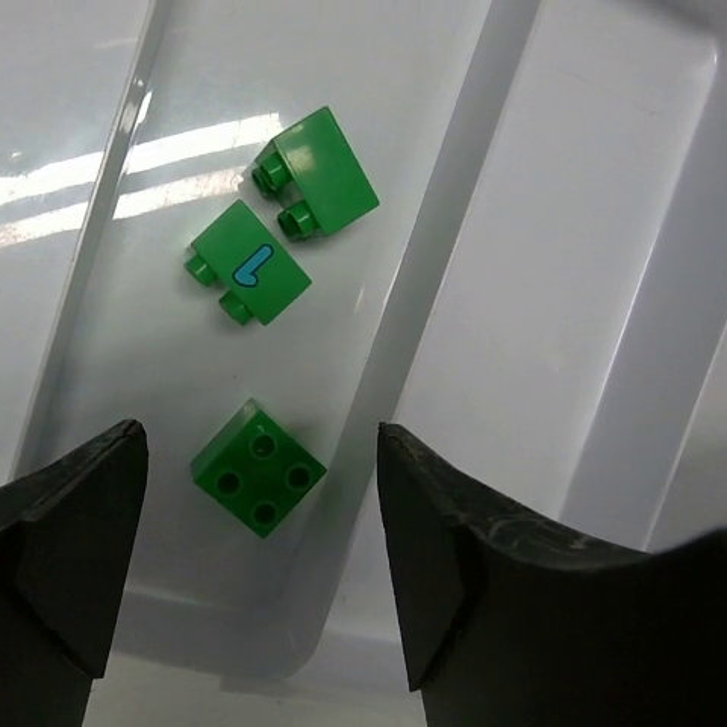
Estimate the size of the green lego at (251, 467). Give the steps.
True size ≈ 3.4 cm
Edge pixels: (217, 435), (293, 507)
Size in pixels = √((293 − 217)² + (507 − 435)²) = 105 px
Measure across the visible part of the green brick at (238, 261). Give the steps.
True size ≈ 3.1 cm
Edge pixels: (207, 227), (282, 309)
Size in pixels = √((282 − 207)² + (309 − 227)²) = 111 px
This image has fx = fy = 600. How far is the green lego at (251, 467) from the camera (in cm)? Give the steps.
Depth = focal length × true size / size in pixels = 600 × 3.4 / 105 = 19.4 cm
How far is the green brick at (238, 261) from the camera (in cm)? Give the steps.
Depth = focal length × true size / size in pixels = 600 × 3.1 / 111 = 16.8 cm
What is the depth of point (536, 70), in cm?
21.1
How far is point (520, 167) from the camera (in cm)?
21.5
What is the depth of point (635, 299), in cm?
23.4
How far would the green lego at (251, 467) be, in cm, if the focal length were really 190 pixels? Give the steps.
Depth = focal length × true size / size in pixels = 190 × 3.4 / 105 = 6.2 cm
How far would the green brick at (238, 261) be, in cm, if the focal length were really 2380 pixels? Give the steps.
Depth = focal length × true size / size in pixels = 2380 × 3.1 / 111 = 66.5 cm
